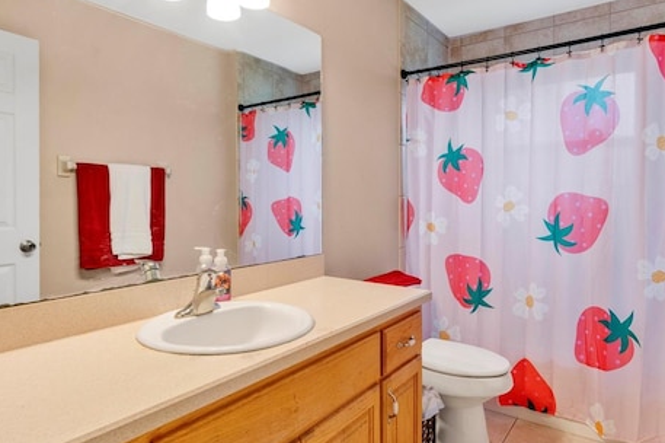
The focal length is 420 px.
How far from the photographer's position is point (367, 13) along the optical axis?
219 centimetres

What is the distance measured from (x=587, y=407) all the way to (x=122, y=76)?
2350 mm

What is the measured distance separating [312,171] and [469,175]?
2.92ft

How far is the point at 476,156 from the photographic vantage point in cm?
220

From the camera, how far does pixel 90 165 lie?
1.18m

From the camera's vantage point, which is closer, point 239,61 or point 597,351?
point 239,61

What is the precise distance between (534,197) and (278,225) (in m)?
1.27

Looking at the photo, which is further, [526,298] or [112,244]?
[526,298]

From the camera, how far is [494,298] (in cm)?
218

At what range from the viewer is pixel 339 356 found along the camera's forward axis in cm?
116

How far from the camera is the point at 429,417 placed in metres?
1.78

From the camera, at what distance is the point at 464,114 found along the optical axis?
222cm

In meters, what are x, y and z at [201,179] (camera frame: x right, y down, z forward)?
(-0.44, -0.14, 1.48)

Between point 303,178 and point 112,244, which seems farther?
point 303,178

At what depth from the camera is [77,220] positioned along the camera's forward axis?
1.16 metres

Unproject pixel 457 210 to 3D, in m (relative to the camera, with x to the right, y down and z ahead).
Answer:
(0.69, -0.06, 2.27)

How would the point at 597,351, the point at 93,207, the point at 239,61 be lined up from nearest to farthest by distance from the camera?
the point at 93,207 → the point at 239,61 → the point at 597,351

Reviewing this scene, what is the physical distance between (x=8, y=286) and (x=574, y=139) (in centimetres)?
216

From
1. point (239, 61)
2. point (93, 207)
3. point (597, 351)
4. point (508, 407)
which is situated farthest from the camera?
point (508, 407)

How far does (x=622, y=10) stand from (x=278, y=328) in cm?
262

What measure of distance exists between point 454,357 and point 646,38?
1.65 m

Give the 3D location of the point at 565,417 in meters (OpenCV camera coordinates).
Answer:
(1.16, 0.97, 2.05)

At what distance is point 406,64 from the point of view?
2.50m
